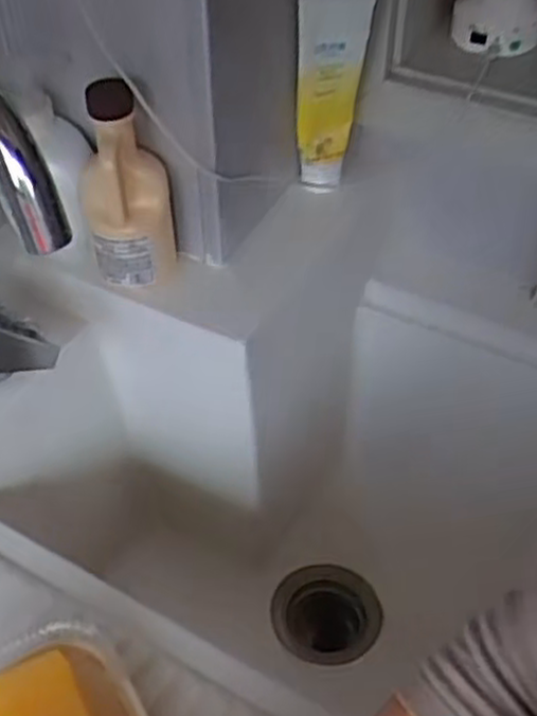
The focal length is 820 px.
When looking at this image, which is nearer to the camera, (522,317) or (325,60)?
(325,60)

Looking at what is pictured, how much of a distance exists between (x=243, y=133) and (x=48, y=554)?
448 mm

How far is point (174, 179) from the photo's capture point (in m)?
0.66

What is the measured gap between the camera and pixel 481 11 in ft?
2.47

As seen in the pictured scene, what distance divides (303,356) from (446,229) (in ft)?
0.57

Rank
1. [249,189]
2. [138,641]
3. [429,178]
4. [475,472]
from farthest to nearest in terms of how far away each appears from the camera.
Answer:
[475,472], [429,178], [249,189], [138,641]

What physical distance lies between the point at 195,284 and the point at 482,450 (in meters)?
0.34

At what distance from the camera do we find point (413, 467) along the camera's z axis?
0.85m

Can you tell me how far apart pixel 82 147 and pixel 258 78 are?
7.08 inches

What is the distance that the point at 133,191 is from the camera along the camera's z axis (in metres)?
0.64

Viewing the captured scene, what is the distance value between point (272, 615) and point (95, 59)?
0.56 m

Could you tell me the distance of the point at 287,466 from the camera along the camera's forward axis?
839mm

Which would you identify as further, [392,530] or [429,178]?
[392,530]

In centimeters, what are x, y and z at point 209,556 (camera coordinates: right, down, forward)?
(-6.1, 20.4, 83.3)

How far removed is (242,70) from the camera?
2.434 ft

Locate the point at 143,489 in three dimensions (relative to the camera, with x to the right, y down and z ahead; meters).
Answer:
(-0.122, 0.129, 0.792)

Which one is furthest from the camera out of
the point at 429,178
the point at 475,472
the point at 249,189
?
the point at 475,472

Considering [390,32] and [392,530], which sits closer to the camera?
[390,32]

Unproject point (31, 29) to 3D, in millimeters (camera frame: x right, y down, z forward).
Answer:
(-176, -243, 611)

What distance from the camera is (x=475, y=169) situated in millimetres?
761

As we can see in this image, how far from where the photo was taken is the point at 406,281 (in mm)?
812

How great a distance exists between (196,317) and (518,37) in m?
0.38

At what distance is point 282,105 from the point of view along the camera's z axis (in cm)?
82.0
